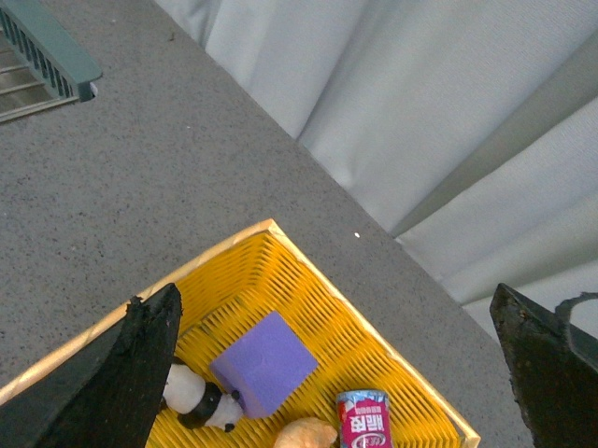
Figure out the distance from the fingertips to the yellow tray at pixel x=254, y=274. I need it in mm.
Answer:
285
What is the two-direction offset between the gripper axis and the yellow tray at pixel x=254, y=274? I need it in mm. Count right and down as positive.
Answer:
-55, 163
